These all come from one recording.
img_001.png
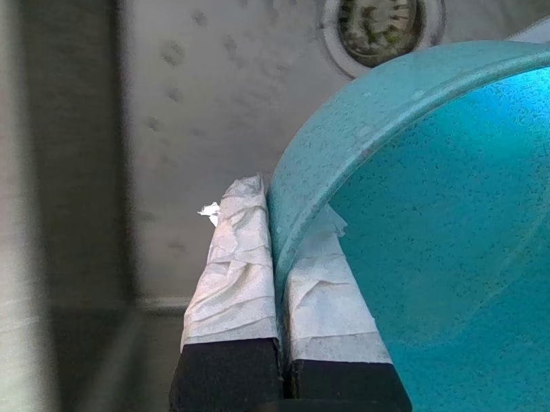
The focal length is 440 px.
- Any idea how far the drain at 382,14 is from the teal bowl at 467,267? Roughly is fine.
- around 31 cm
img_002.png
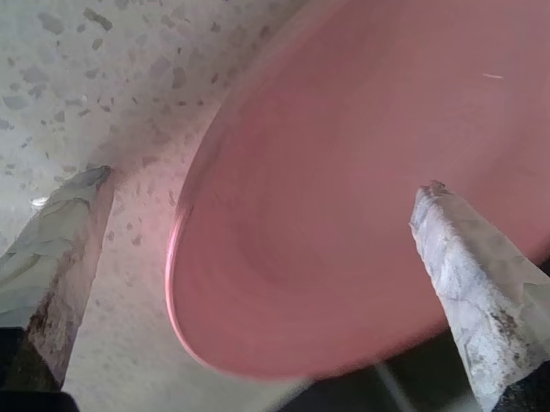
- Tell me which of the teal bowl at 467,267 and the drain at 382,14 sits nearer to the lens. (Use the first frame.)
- the teal bowl
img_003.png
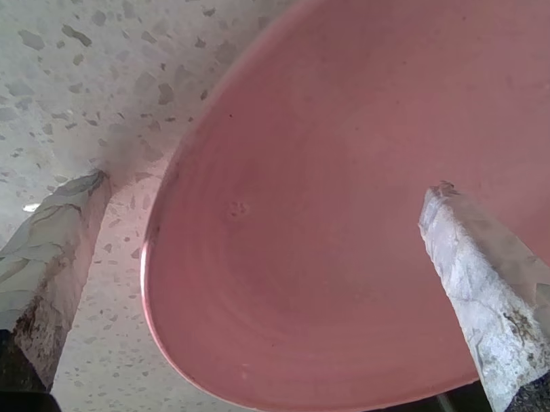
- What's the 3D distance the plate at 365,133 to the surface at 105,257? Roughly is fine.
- around 9 cm
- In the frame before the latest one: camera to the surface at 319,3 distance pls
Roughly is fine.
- around 12 cm
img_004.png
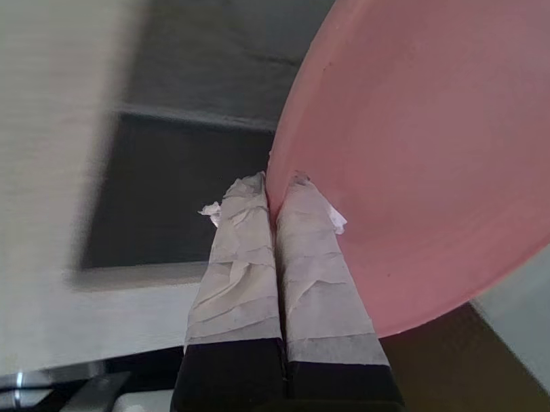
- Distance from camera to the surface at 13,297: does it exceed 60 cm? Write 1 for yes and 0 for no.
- 0
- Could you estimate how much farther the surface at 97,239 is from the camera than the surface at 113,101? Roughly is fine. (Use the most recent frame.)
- around 6 cm
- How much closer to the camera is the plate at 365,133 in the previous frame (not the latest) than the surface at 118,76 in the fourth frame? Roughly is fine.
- 8 cm
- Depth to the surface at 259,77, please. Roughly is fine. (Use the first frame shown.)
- around 41 cm
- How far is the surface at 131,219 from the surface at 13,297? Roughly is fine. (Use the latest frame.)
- around 9 cm
